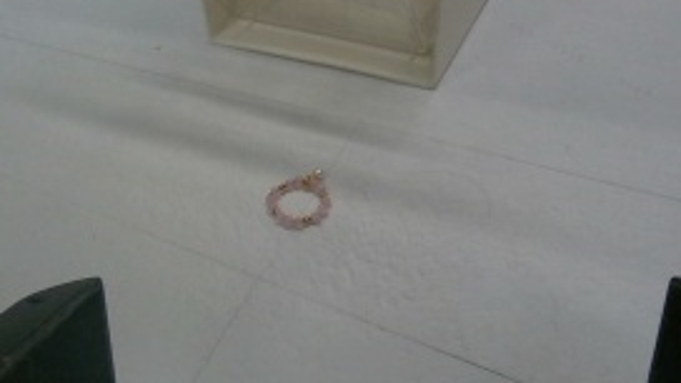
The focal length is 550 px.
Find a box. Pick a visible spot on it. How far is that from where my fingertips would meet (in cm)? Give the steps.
Where the fingertips would meet: pixel (372, 294), depth ≈ 11.2 cm
Box: pixel (376, 18), depth ≈ 28.0 cm
Forward = object depth - fingertip depth = 28.0 - 11.2 = 16.8 cm
Right of the fingertips ≈ 1.6 cm
Down from the fingertips ≈ -13.2 cm
Straight-line distance = sqrt(forward^2 + right^2 + down^2) = sqrt(16.8^2 + 1.6^2 + (-13.2)^2) = 21.4 cm
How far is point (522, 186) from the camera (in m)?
0.224
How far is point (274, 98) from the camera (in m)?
0.277
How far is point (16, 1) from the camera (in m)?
0.379
